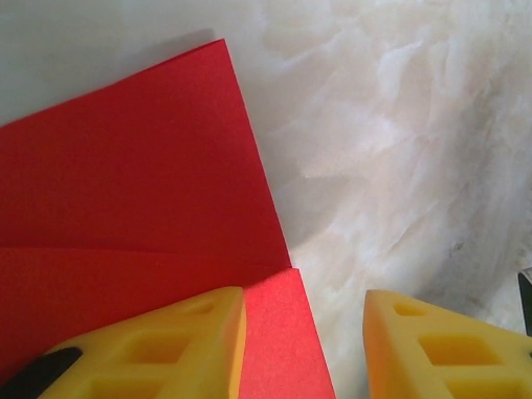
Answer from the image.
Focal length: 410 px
Looking through the camera, the red paper at (143, 164) is about 6.9 cm away.
The left/right displacement of the red paper at (143, 164) relative to the tool tip is 2.7 cm to the left.
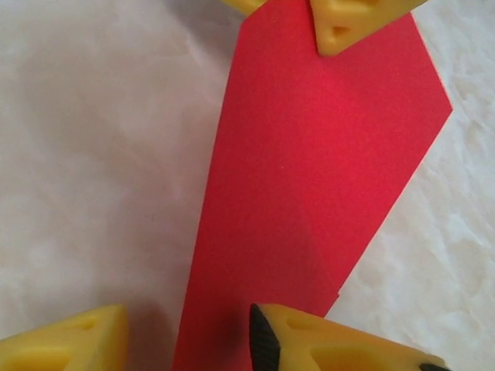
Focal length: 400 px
Looking through the camera, the red paper at (324, 137) is about 11.9 cm away.
The left/right displacement of the red paper at (324, 137) relative to the tool tip is 4.0 cm to the right.
